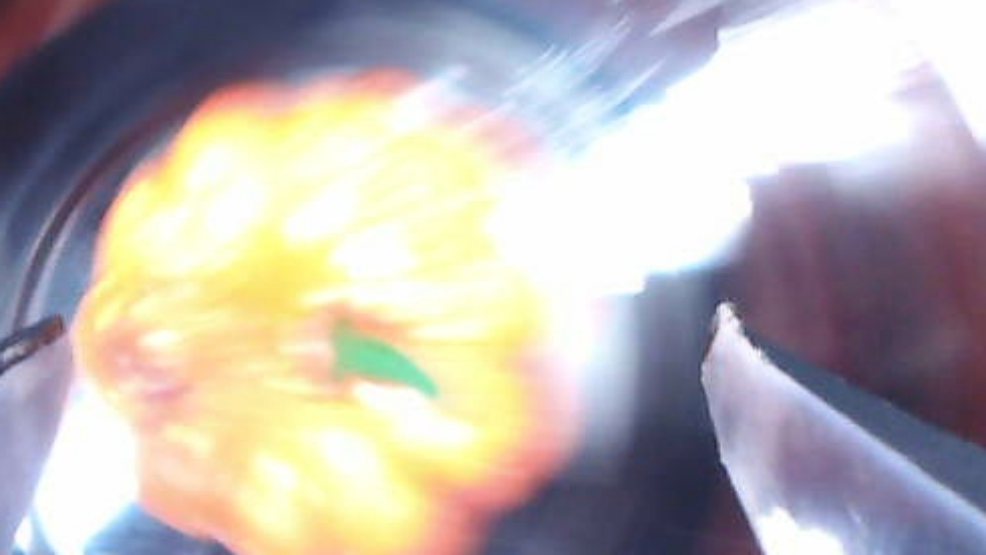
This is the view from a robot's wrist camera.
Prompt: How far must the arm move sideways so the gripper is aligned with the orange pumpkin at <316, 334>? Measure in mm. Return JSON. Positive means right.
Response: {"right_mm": -11}

